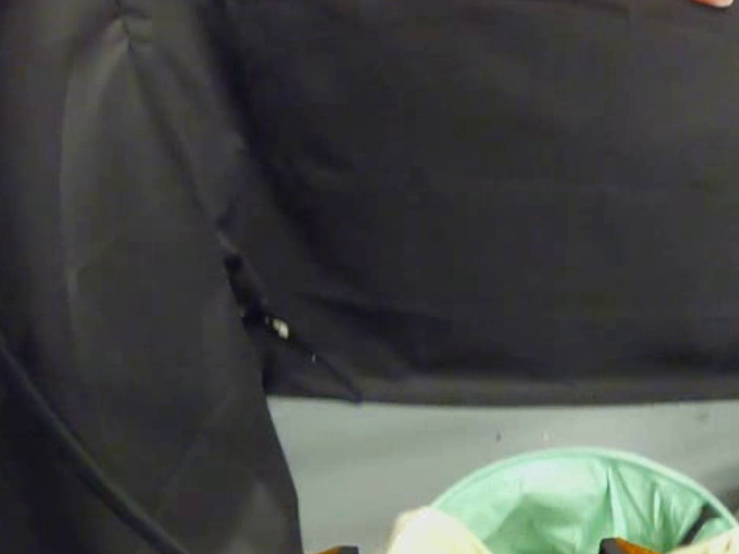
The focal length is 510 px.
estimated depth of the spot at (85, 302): 65.4 cm
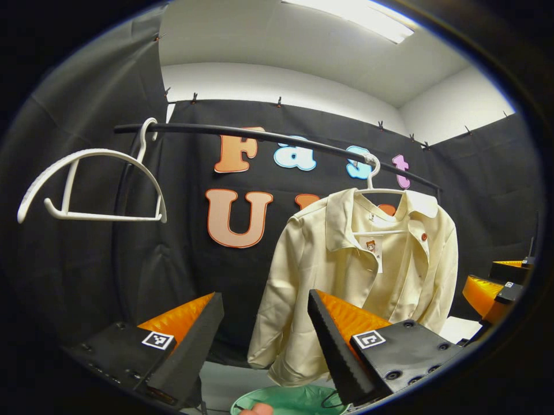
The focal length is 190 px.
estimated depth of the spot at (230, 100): 95.4 cm
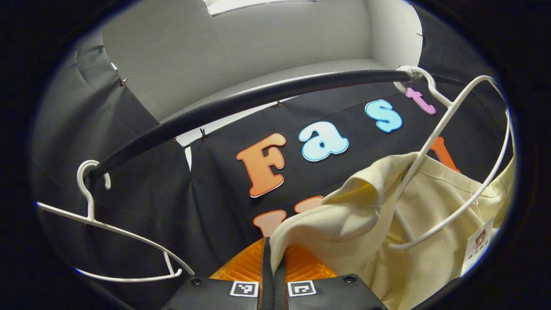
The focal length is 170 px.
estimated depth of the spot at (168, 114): 154.0 cm
